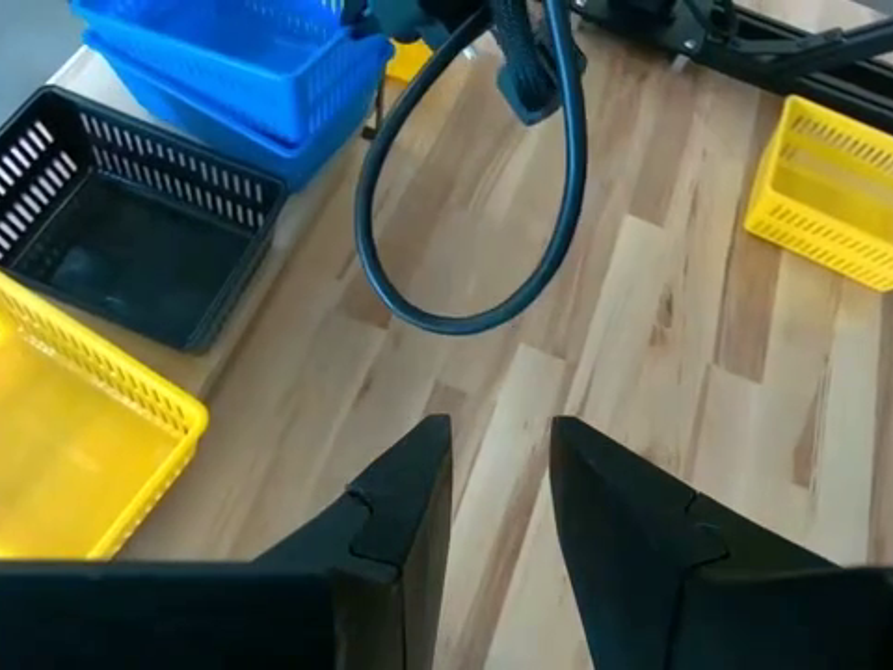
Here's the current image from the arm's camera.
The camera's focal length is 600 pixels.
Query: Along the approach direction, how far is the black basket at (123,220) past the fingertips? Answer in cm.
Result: 30.6 cm
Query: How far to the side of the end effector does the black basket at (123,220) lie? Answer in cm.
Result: left by 23.4 cm
